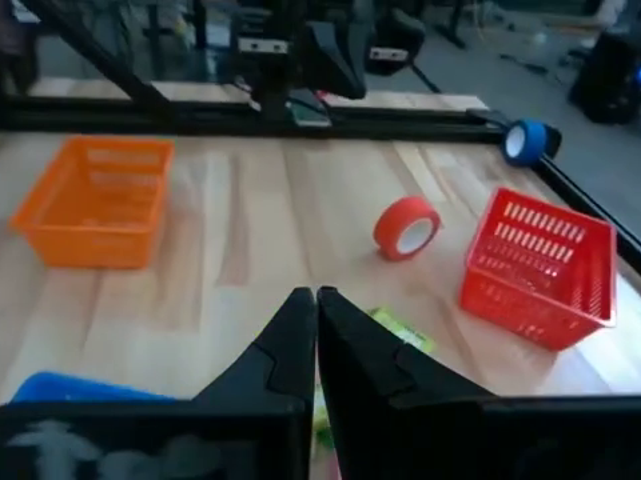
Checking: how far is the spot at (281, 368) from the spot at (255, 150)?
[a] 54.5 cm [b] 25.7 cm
[a]

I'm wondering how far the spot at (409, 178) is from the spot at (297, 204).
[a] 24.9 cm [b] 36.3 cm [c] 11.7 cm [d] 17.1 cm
[d]

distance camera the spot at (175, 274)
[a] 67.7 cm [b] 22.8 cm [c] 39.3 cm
[c]

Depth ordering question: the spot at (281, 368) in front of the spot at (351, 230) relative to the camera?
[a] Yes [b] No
[a]

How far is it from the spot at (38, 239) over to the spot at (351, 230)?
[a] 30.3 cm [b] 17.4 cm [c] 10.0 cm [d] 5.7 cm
[a]

